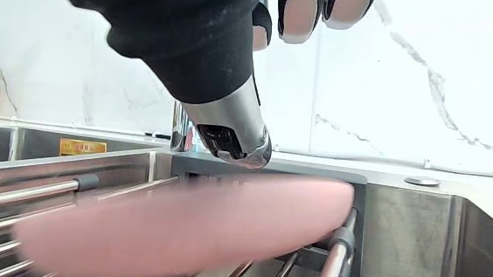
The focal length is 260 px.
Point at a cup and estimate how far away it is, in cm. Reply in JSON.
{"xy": [181, 229], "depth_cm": 12.0}
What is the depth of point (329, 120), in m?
0.445
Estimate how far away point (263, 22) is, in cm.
12.3
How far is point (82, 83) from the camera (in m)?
0.666
